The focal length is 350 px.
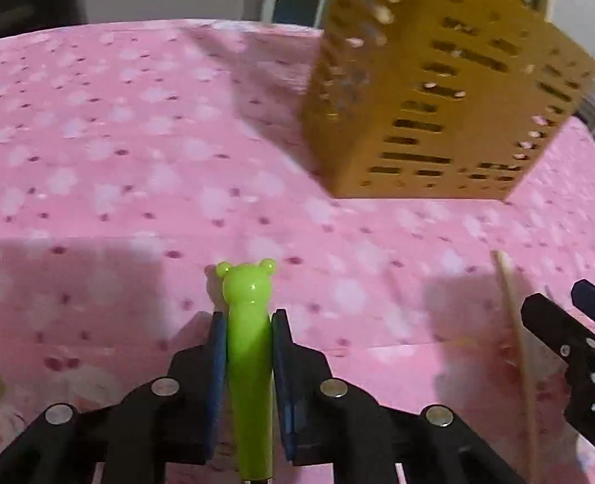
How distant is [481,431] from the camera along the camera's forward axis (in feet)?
0.433

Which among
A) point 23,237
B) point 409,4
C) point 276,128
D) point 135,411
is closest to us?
point 135,411

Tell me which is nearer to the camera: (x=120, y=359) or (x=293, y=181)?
(x=120, y=359)

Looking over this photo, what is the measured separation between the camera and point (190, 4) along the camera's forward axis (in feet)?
2.734

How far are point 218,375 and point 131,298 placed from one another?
6.3cm

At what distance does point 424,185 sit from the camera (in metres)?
0.192

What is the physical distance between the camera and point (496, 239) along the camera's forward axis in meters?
0.201

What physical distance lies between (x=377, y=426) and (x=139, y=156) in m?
0.163

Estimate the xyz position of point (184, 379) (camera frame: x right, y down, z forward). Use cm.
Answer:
(-2.7, 3.5, 7.8)

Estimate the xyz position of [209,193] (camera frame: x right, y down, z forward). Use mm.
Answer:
(-42, -23, 162)

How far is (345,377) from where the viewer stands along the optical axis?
13.3cm

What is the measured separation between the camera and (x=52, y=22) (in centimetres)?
58.9

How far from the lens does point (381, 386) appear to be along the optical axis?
0.134 m

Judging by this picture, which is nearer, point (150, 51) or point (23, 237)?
point (23, 237)

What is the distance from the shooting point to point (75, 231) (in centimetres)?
13.3

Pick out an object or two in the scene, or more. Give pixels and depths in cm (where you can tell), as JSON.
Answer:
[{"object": "pink floral tablecloth", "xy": [52, 160], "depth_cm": 14.8}, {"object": "green frog-shaped handle", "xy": [245, 289], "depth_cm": 11.6}, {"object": "chopstick", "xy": [517, 328]}]

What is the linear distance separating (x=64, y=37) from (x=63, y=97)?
107mm

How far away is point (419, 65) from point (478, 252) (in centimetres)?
11.9
